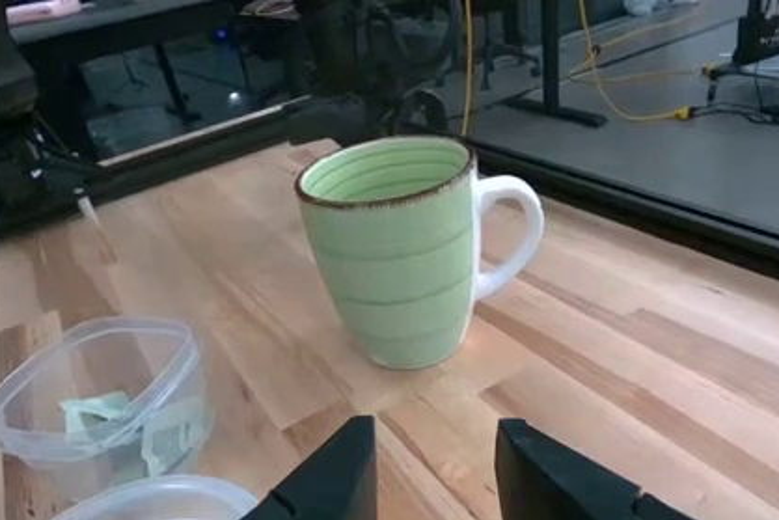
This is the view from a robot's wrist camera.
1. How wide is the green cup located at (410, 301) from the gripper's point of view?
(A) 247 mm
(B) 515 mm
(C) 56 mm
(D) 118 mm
D
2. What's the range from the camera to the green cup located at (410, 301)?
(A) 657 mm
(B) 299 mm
B
